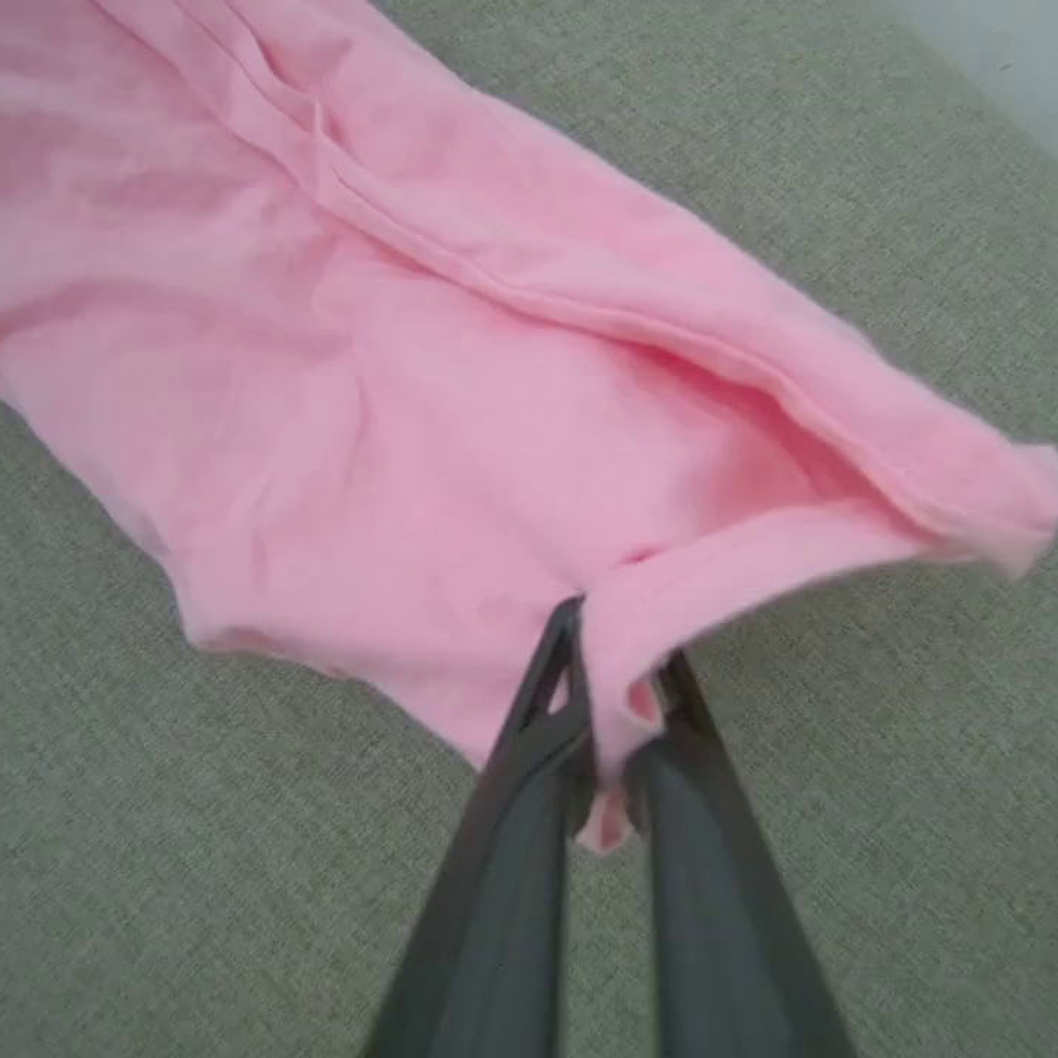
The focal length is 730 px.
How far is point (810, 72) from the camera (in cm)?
25.7
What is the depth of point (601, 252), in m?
0.16
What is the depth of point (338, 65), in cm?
17.2
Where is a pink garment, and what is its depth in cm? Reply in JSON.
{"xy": [420, 384], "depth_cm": 15.7}
